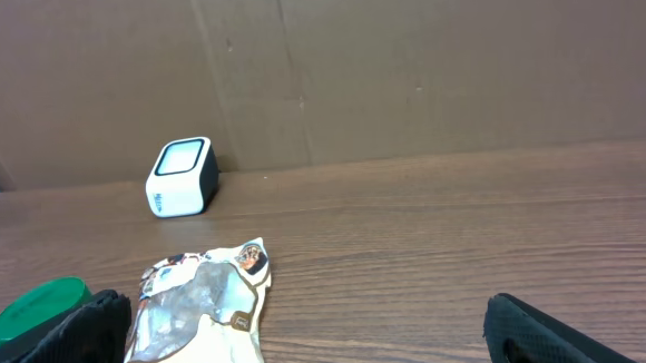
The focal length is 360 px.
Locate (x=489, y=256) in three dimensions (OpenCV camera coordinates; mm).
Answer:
(168, 76, 369)

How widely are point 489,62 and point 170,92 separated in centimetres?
53.8

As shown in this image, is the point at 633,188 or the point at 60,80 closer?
the point at 633,188

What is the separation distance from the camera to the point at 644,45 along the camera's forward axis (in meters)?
0.490

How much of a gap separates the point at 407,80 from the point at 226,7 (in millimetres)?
307

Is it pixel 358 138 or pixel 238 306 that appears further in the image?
pixel 358 138

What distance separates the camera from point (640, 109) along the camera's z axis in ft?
1.730

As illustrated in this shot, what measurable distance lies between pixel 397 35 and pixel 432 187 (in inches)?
9.17

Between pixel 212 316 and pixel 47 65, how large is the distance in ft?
2.198

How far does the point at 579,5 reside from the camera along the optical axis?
48.0 cm

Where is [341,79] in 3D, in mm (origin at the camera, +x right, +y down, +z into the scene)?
(30, -165, 585)

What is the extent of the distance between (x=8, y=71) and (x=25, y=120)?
0.107 meters

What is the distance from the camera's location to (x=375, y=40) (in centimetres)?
54.7

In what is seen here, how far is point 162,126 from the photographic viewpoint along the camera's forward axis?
0.693m

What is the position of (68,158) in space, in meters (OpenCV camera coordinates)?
(-0.576, -0.052, 0.797)

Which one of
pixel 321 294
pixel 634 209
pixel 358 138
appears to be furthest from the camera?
pixel 358 138

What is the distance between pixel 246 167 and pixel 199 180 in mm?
159

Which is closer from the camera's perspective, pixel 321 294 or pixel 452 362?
pixel 452 362

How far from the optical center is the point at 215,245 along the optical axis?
0.473 metres

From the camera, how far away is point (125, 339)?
92 mm

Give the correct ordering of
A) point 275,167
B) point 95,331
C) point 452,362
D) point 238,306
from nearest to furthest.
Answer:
point 95,331
point 452,362
point 238,306
point 275,167

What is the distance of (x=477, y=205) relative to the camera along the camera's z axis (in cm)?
45.5

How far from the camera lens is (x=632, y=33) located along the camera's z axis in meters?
0.486
